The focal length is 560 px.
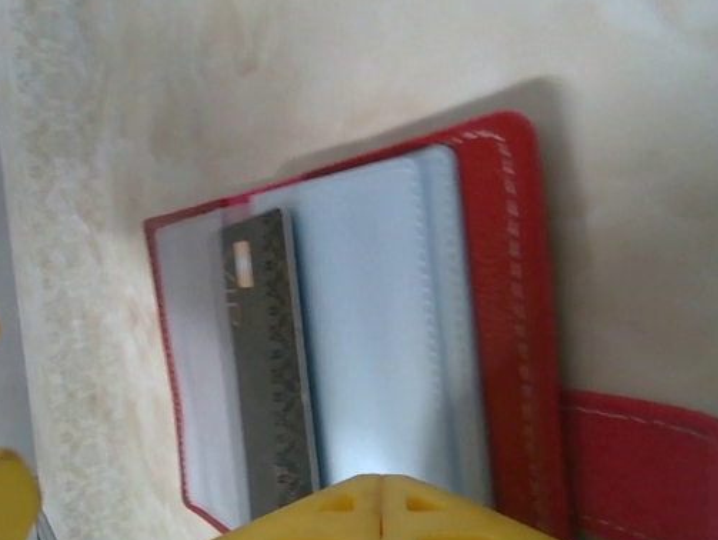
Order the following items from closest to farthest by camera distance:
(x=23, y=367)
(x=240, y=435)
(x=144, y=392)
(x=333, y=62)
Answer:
(x=333, y=62) → (x=240, y=435) → (x=144, y=392) → (x=23, y=367)

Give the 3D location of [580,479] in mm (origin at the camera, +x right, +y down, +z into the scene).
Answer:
(33, 31, 81)

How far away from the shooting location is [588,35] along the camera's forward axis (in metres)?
0.07

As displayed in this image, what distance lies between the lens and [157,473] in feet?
0.82

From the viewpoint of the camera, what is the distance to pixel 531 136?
0.08 meters

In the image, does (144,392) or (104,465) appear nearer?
(144,392)

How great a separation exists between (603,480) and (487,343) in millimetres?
26

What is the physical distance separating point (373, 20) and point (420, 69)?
1.7cm

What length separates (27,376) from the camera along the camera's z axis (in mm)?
549

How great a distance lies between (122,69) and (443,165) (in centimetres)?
18.6

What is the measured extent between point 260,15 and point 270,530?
12.0 cm

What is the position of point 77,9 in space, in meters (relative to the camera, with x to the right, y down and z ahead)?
(-0.132, -0.122, 0.271)

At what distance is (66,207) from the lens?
0.34 m

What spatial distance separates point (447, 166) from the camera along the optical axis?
3.55 inches

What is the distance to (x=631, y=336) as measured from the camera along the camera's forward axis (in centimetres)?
7.4

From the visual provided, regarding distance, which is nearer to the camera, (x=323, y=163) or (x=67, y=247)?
(x=323, y=163)

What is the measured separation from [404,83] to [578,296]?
0.05 meters

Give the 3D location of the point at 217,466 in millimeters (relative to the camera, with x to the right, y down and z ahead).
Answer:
(-44, 61, 173)

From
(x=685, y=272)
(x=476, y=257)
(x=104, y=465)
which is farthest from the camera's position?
(x=104, y=465)

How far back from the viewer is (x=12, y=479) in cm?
10.7

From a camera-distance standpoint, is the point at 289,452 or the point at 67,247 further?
the point at 67,247

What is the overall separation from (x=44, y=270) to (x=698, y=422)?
437mm

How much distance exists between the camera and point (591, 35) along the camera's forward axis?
75 mm
